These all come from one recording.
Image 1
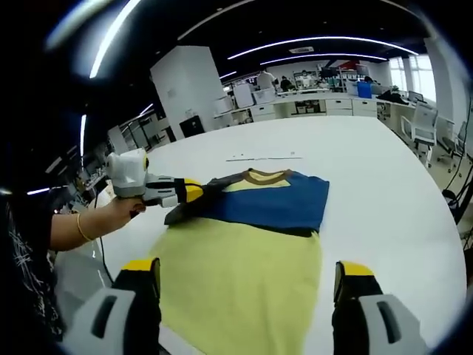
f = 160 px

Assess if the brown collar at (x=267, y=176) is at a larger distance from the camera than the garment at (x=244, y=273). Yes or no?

Yes.

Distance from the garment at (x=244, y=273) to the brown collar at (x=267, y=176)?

Around 27.3 cm.

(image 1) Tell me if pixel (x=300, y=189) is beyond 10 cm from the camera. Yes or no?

Yes.

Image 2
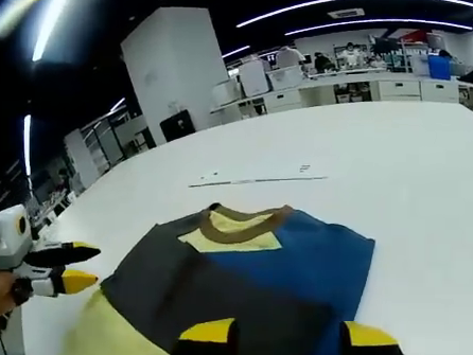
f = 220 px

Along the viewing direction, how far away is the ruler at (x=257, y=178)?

Around 39.4 cm.

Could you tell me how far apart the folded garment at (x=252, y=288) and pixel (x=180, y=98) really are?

Around 282.9 cm.

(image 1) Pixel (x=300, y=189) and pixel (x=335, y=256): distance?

Around 17.9 cm.

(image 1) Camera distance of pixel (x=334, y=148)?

Around 45.5 cm.

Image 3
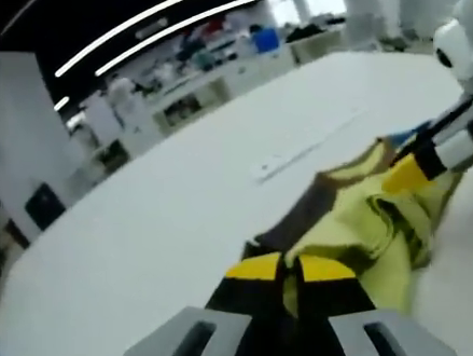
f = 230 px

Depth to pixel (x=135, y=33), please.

Around 466.1 cm.

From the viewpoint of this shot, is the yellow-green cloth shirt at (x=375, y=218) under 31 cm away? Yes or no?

Yes.

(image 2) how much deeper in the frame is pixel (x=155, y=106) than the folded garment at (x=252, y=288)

Around 269.9 cm.

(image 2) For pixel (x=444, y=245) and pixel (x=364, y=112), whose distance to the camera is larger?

Pixel (x=364, y=112).

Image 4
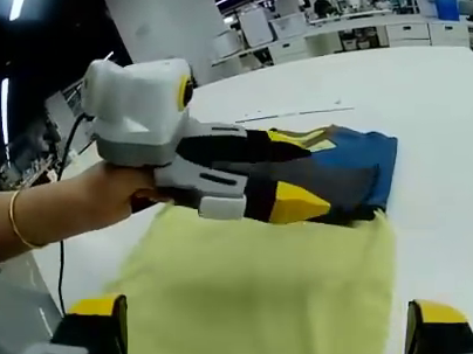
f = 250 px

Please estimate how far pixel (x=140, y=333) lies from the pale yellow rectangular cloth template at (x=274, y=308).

Around 15.5 cm.

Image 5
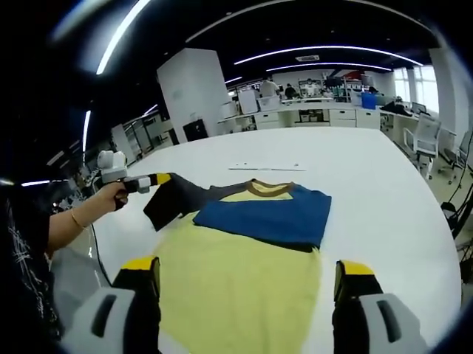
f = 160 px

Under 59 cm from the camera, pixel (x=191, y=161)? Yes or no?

No.

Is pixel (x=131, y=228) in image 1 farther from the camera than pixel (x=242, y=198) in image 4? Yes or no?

Yes.

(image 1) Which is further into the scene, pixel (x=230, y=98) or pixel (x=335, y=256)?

Pixel (x=230, y=98).

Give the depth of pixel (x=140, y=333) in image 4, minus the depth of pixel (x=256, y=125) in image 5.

-204.6 cm.

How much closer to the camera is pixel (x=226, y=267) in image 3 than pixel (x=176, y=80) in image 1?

196.3 cm.

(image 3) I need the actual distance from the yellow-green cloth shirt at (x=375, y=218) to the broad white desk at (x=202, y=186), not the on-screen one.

Around 34.6 cm.

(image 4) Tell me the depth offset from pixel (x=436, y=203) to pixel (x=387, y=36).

Around 135.9 cm.

